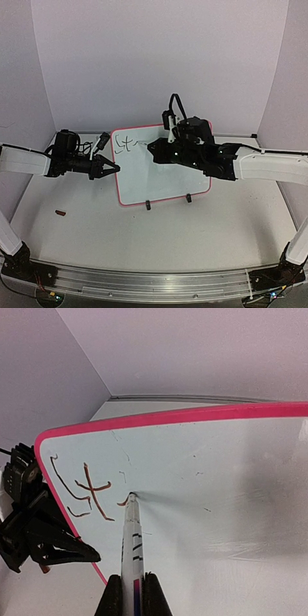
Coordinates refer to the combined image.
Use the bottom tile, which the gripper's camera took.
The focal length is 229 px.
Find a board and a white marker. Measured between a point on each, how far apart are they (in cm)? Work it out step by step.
Board: at (225, 480), depth: about 11.1 cm
White marker: at (132, 539), depth: about 11.0 cm
Difference in the image plane: about 5.6 cm
Depth difference = 11.1 - 11.0 = 0.1 cm
Total distance = sqrt(difference in the image plane^2 + depth difference^2) = sqrt(5.6^2 + 0.1^2) = 5.6 cm
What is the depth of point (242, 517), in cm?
11.7
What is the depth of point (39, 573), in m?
0.428
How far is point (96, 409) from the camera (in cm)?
77.2
